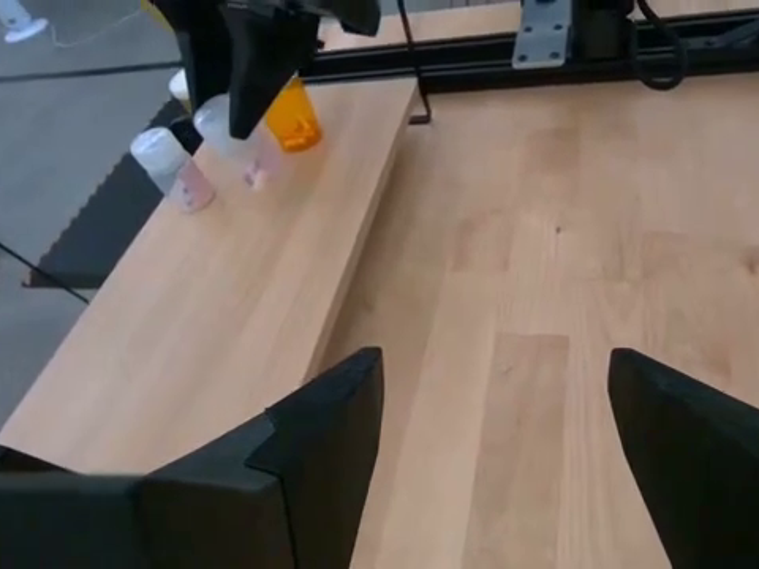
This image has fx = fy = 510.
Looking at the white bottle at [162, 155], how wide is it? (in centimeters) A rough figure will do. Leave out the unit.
3

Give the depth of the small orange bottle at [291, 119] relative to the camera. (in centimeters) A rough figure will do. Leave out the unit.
41

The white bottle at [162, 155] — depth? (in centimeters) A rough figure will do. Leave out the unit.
37

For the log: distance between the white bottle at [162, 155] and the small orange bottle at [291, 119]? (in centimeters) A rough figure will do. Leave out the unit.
10

